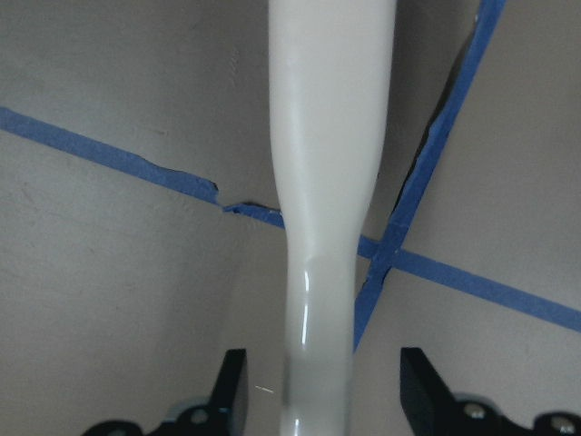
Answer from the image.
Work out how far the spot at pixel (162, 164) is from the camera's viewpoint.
19.3 cm

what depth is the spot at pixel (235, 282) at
20.4 cm

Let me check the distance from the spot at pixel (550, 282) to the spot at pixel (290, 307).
13.5 cm

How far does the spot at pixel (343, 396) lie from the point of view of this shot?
13.0 cm

